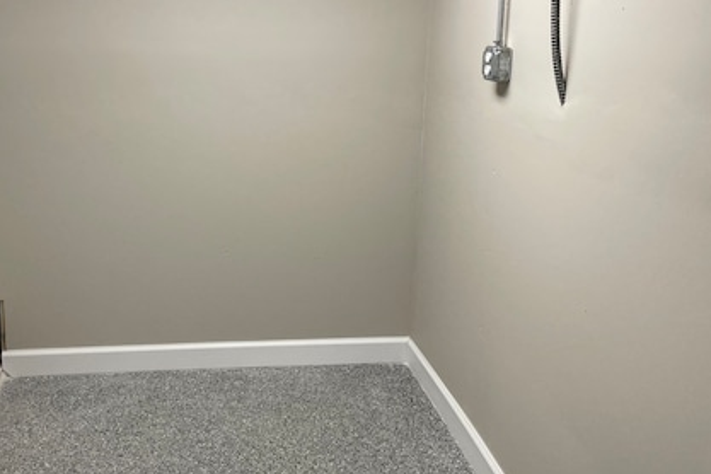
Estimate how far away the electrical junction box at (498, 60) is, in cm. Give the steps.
Endpoints: (497, 43), (497, 84)
Actual size ≈ 12.0 cm
Apparent size = 84 - 43 = 41 px
Focal length ≈ 780 px
Distance = focal length × actual size / apparent size = 780 × 12.0 / 41 = 228.3 cm
